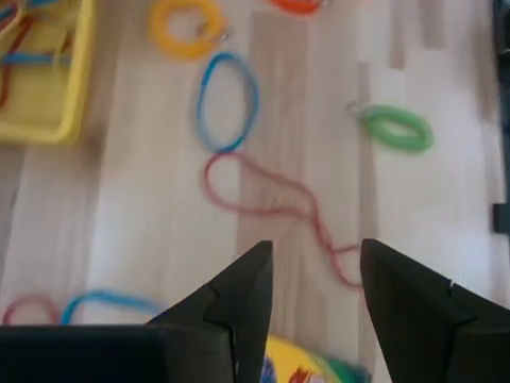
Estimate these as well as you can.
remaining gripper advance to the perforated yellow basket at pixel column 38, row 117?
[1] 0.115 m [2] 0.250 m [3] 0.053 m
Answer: 1
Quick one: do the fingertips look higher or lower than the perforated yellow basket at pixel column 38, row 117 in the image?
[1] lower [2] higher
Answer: 1
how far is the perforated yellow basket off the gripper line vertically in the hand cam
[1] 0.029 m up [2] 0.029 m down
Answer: 1
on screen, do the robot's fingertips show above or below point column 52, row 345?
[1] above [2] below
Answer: 1
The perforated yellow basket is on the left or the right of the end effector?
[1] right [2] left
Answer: 2
